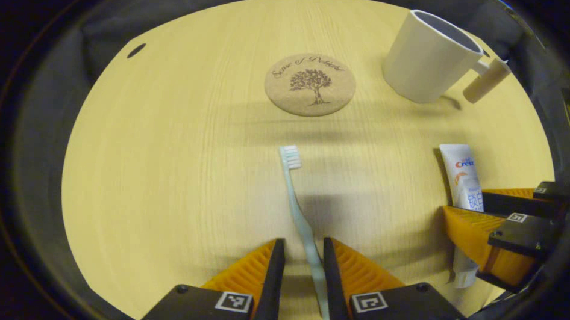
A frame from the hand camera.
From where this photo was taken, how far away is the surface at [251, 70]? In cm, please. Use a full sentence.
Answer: The scene depth at the surface at [251, 70] is 20.6 centimeters.
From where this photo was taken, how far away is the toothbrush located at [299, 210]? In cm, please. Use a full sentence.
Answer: The scene depth at the toothbrush located at [299, 210] is 15.7 centimeters.
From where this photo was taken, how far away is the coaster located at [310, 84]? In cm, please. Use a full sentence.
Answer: The scene depth at the coaster located at [310, 84] is 19.1 centimeters.
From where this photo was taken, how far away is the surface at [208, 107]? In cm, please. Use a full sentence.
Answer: The scene depth at the surface at [208, 107] is 19.7 centimeters.
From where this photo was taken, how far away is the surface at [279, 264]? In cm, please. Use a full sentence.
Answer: The scene depth at the surface at [279, 264] is 11.6 centimeters.
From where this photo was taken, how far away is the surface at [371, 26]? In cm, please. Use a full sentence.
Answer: The scene depth at the surface at [371, 26] is 22.3 centimeters.
